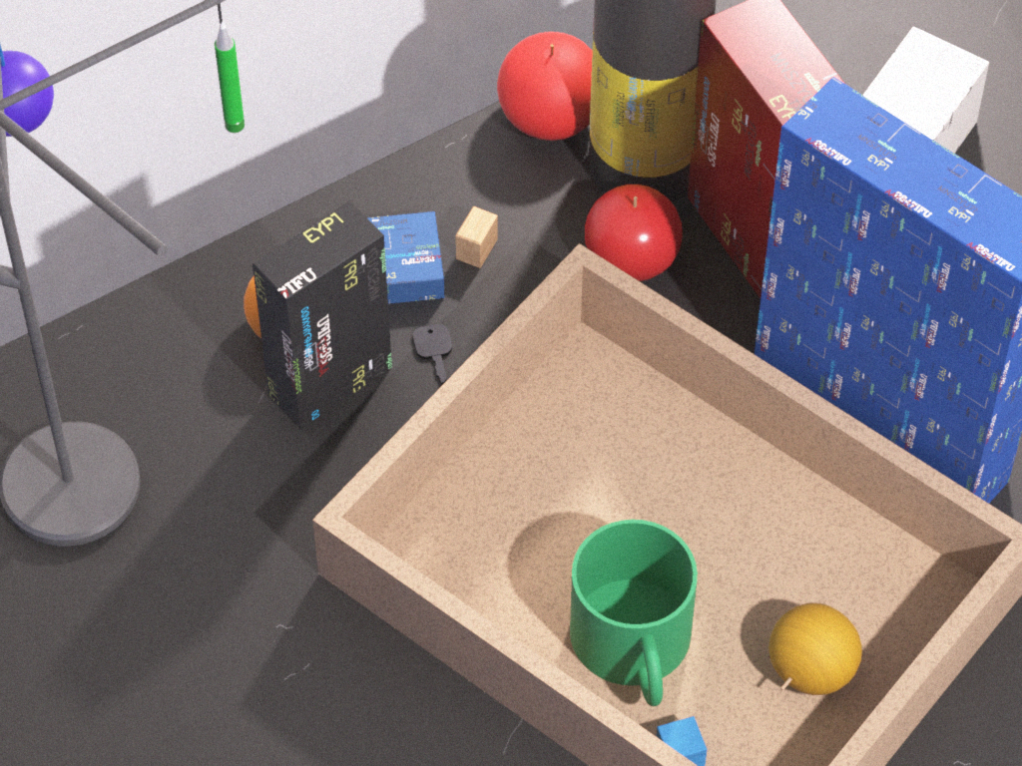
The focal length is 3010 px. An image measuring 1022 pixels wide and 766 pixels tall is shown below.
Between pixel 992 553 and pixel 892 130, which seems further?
pixel 992 553

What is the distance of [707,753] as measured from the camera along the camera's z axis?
2057mm

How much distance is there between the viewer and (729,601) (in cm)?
212.2

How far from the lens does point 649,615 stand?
211.1 cm

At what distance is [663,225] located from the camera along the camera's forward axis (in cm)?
223.2

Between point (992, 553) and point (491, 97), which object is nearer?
point (992, 553)

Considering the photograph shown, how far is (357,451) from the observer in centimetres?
219.4

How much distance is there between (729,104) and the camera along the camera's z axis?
216.4 cm

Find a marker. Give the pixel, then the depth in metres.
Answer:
(229, 81), 1.879 metres

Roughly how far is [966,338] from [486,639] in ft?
1.24

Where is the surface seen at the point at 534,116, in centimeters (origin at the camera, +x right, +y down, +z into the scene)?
(1.8, -20.4, 230.3)

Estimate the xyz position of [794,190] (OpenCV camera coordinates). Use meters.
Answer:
(0.189, -0.129, 2.009)

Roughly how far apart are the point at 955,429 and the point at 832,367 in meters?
0.11

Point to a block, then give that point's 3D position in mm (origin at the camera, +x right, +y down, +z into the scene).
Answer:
(476,236), at (-26, -110, 2261)

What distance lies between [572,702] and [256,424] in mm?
358

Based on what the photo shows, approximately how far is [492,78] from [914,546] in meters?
0.71

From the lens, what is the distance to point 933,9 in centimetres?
242.5

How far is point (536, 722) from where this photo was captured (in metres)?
2.06

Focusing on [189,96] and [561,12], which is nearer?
[189,96]
